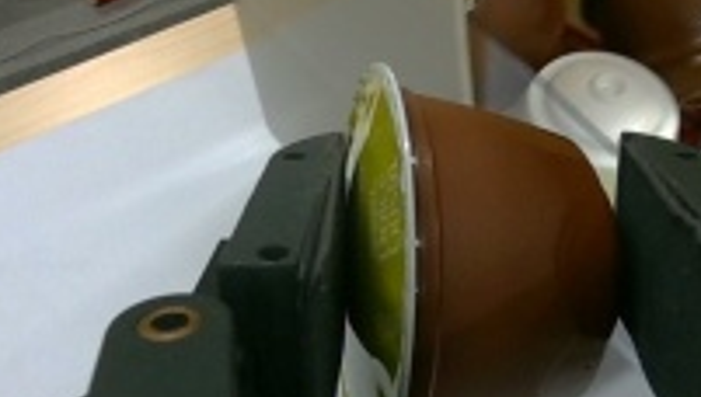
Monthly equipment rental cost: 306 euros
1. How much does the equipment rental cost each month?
The equipment rental costs 306 euros each month.
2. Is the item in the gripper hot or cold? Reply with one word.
Unknown
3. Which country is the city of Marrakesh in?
Morocco
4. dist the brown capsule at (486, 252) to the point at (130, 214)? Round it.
0.30 m.
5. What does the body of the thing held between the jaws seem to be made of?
It seems to be made of plastic.
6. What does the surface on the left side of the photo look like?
It is a smooth, whitish surface with a light wood-coloured strip along its far side.
